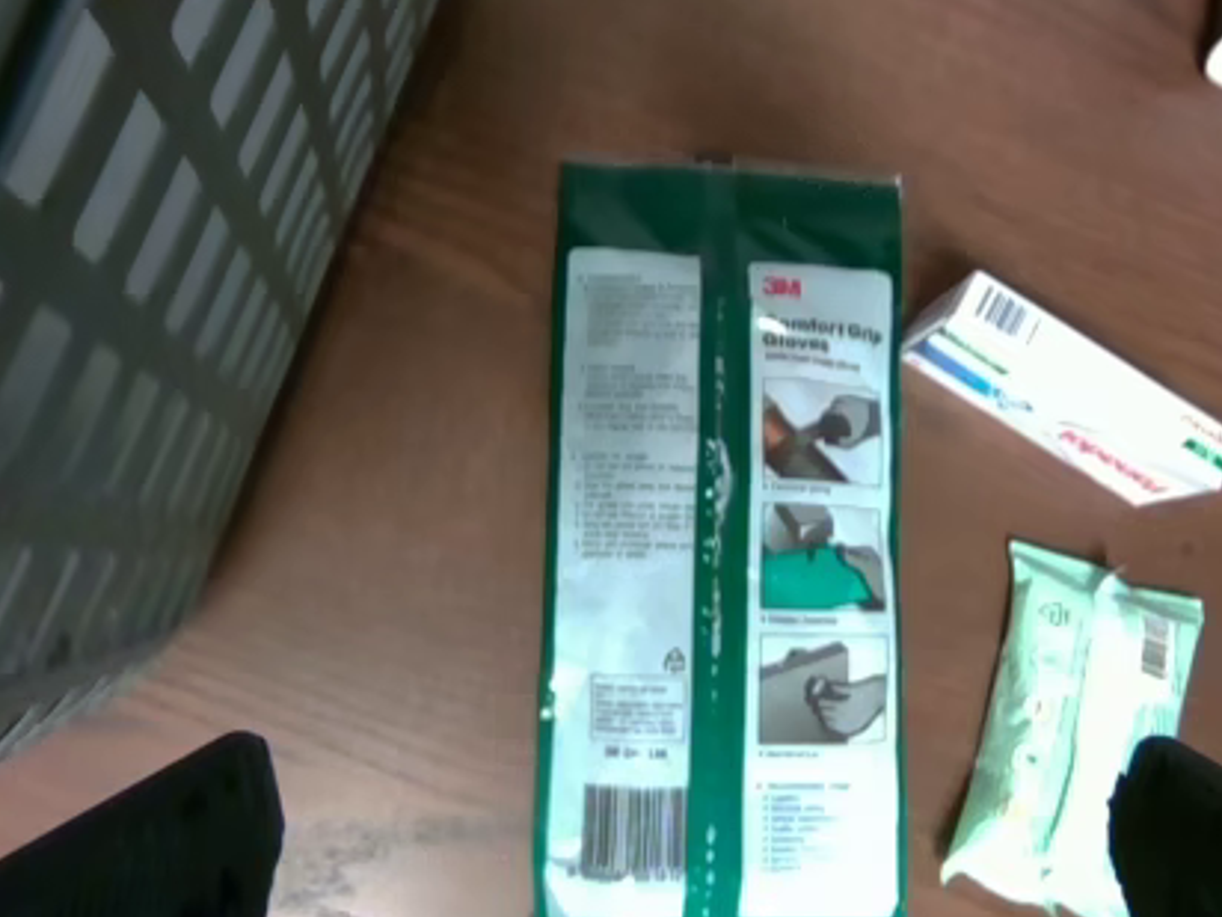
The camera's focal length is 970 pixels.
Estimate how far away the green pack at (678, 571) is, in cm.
36.3
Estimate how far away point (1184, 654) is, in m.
0.38
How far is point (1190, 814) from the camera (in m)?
0.08
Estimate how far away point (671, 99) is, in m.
0.39
